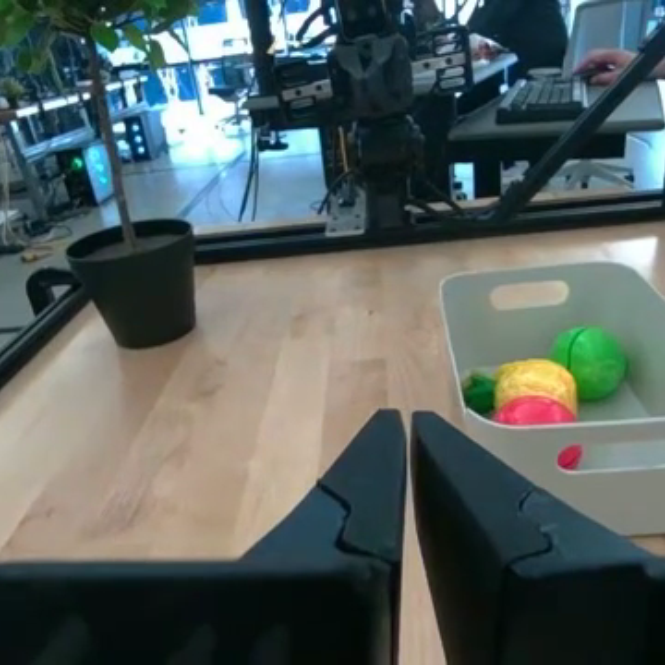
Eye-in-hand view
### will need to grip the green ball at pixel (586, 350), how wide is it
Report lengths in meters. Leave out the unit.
0.037

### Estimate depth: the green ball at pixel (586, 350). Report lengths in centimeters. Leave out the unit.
39.8

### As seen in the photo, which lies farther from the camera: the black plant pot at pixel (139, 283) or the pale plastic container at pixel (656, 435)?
black plant pot

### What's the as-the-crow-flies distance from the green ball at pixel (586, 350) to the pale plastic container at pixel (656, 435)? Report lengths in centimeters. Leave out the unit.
13.6

